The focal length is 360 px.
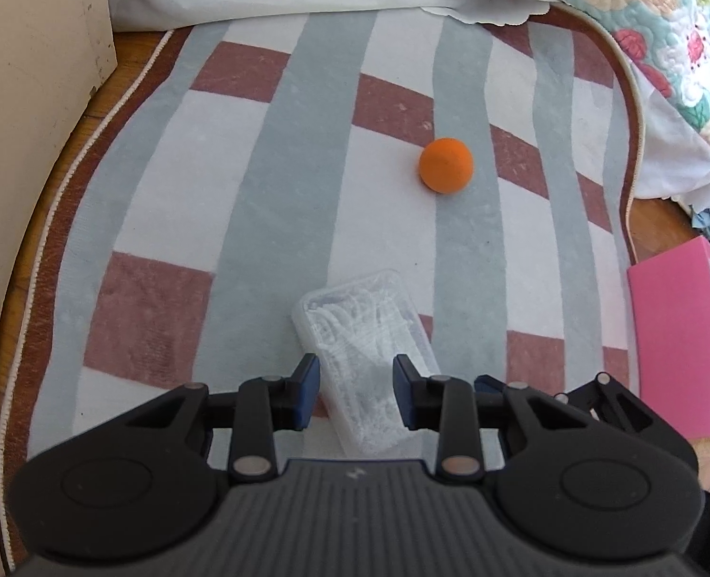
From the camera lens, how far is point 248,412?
0.264 ft

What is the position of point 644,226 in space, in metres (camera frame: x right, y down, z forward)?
(0.430, -0.089, 0.392)

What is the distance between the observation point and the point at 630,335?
11.71 inches

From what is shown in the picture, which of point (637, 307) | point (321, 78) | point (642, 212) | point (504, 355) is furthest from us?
point (642, 212)

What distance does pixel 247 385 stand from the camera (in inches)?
3.77

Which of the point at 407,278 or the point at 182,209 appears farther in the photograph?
the point at 407,278

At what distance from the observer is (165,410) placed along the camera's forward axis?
0.081 metres

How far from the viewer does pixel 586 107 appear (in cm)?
33.2

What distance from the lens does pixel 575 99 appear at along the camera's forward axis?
336mm

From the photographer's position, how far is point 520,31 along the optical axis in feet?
1.059

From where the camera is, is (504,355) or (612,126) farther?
(612,126)

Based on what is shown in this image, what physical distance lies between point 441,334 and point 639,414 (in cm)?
13.3

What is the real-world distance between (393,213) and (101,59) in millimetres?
258

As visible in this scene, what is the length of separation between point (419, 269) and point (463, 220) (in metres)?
0.061

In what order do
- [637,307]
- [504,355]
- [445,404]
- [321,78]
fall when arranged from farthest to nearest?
1. [637,307]
2. [321,78]
3. [504,355]
4. [445,404]

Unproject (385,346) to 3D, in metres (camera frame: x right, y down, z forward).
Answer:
(0.015, 0.028, 0.170)

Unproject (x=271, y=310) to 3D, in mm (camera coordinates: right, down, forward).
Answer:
(-46, 12, 193)

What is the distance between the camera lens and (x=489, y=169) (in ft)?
0.932

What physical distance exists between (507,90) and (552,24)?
12.2cm

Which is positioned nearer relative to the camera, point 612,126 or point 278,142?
point 278,142

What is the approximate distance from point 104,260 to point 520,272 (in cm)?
29.1

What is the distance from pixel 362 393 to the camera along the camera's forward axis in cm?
15.9

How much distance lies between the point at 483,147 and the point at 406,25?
0.500ft
